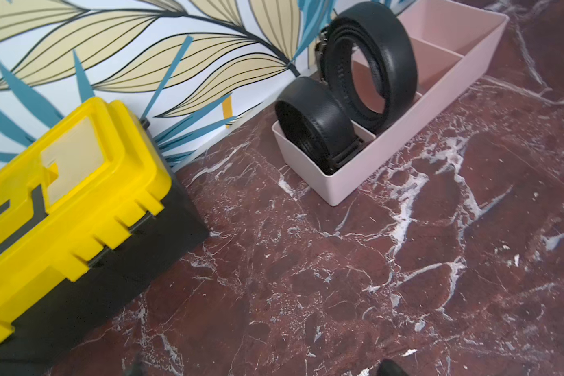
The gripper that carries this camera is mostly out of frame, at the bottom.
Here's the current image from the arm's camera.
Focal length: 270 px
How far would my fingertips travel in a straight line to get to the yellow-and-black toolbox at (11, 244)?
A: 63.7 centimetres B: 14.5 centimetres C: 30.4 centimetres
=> C
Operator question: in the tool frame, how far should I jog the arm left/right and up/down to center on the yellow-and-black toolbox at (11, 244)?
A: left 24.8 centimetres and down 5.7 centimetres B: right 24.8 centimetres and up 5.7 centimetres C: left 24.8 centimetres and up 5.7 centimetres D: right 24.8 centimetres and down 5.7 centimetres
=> A
